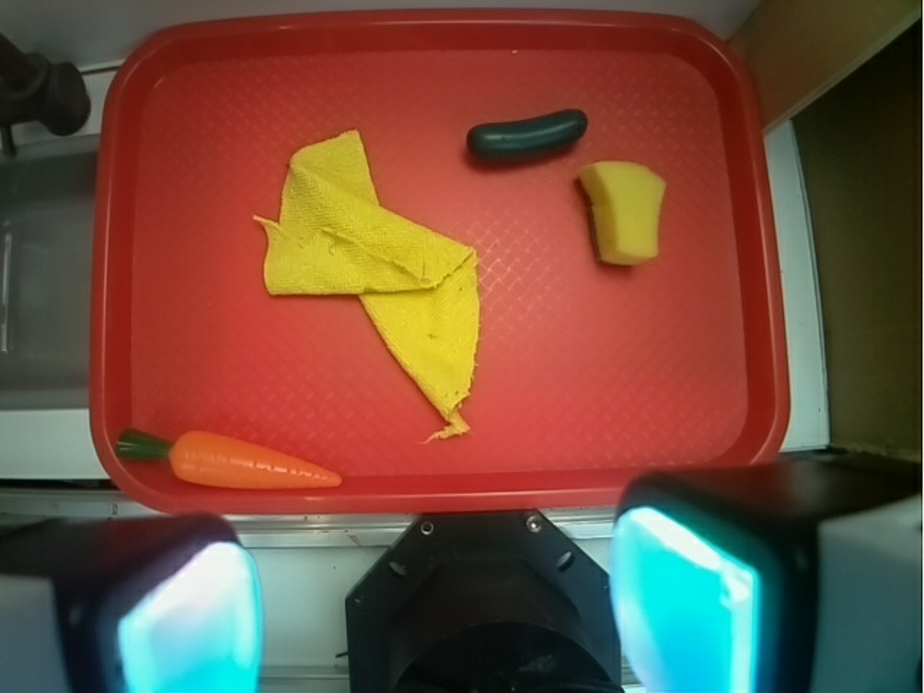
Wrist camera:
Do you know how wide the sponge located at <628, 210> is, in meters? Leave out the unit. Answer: 0.037
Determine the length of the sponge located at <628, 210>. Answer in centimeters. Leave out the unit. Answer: 5.8
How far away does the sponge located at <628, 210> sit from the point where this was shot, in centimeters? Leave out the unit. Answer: 25.7
